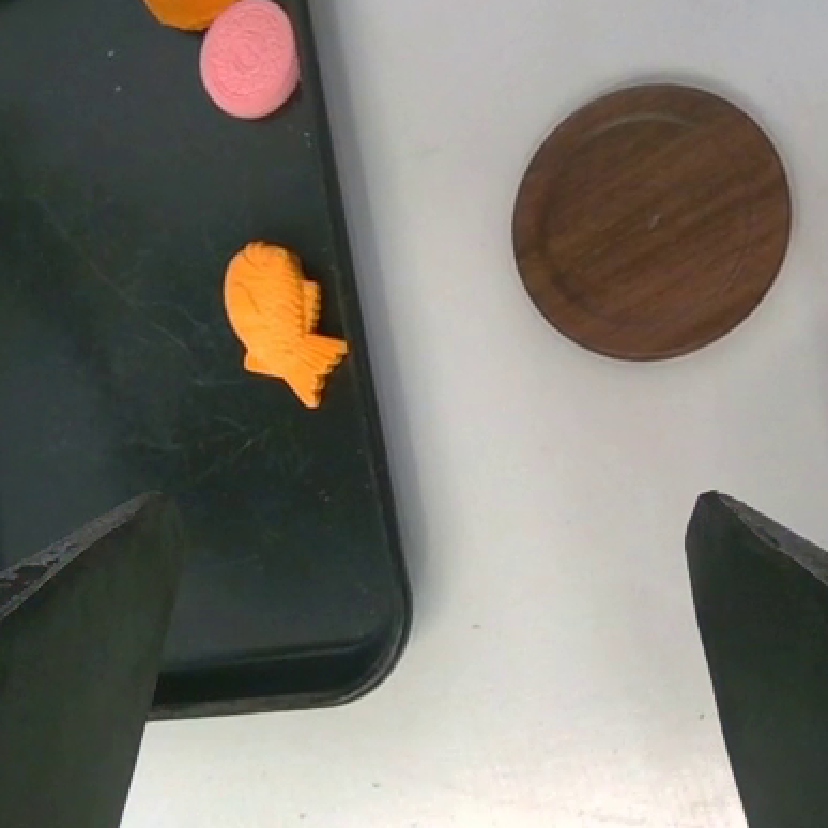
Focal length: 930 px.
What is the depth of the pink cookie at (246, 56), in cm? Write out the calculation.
Real size: about 4.5 cm
Edges: (238, 2), (257, 118)
Size in the image = sqrt((257 - 238)^2 + (118 - 2)^2) = 118 px
Depth = focal length * real size / size in the image = 930 * 4.5 / 118 = 35.5 cm
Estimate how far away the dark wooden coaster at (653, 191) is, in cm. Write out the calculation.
Real size: about 8.8 cm
Edges: (514, 222), (790, 222)
Size in the image = 790 - 514 = 276 px
Depth = focal length * real size / size in the image = 930 * 8.8 / 276 = 29.7 cm
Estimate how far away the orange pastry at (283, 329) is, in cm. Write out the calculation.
Real size: about 6.2 cm
Edges: (244, 249), (318, 401)
Size in the image = sqrt((318 - 244)^2 + (401 - 249)^2) = 169 px
Depth = focal length * real size / size in the image = 930 * 6.2 / 169 = 34.1 cm
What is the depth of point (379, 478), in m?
0.323
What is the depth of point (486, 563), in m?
0.324
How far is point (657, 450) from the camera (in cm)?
30.2
